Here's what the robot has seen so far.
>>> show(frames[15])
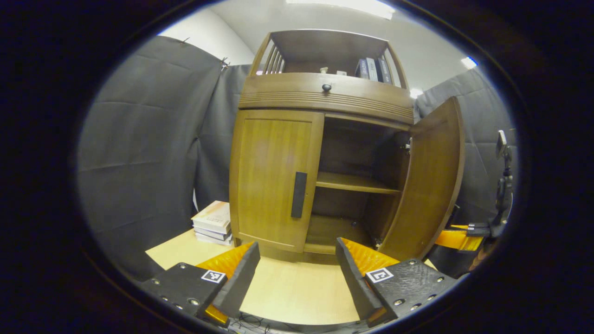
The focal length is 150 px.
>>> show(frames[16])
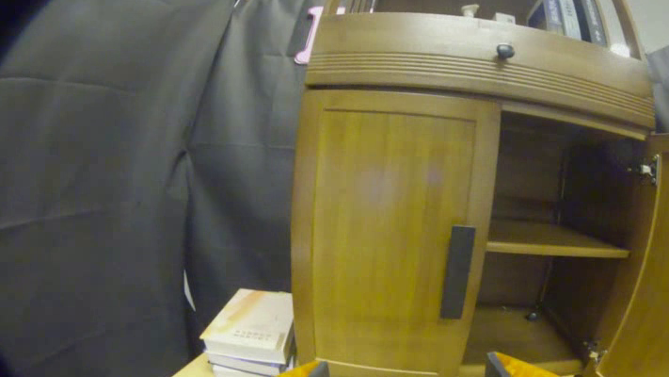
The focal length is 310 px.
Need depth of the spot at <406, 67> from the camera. 39.7 cm.
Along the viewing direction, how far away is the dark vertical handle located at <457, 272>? Maybe 35.8 cm.
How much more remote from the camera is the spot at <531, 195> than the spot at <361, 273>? Around 22.1 cm, I think.
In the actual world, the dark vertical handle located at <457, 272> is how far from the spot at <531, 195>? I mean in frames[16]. Looks like 46.8 cm.
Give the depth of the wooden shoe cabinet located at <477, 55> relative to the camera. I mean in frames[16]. It's 36.9 cm away.
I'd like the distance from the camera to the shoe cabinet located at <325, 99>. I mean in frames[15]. Estimated at 39.4 cm.
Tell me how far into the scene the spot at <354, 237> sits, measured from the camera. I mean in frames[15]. 56.8 cm, roughly.
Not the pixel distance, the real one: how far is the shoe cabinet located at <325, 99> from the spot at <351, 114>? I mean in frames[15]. I'd say 9.3 cm.
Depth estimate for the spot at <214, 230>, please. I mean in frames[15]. About 52.4 cm.
